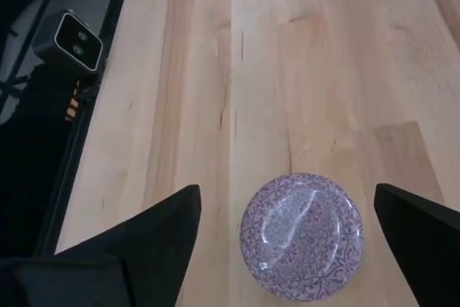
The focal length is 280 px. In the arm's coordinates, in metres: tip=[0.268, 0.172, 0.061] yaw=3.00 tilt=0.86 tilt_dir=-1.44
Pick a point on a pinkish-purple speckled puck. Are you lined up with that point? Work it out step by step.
Pinkish-purple speckled puck: at (301, 231)
Spot straight below the gripper: (310, 218)
Gap right in the picture ≈ -0.005 m
Gap up in the picture ≈ -0.006 m
Picture right, in the arm's axes = (cos(yaw), sin(yaw)) = (cos(3.00), sin(3.00)) = (-0.990, 0.141)
Picture up, in the arm's axes = (-sin(yaw), cos(yaw)) = (-0.141, -0.990)
Move = gap right × picture right + gap up × picture up = -0.005 × (-0.990, 0.141) + (-0.006) × (-0.141, -0.990) = (0.006, 0.005) m
Target = tip + move = (0.268, 0.172) + (0.006, 0.005) = (0.274, 0.177) m
Distance to move = √(0.006² + 0.005²) = 0.008 m
Lined up (within 0.02 m)? 0.008 < 0.02, so yes
